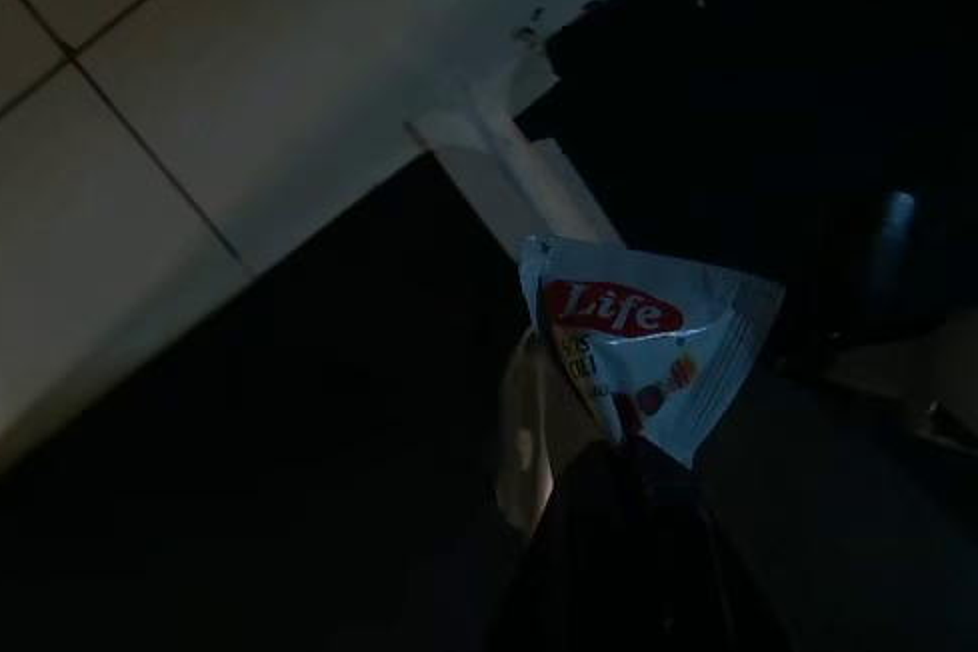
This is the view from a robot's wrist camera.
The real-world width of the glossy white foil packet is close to 36 mm.
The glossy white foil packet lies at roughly 118 mm from the camera.
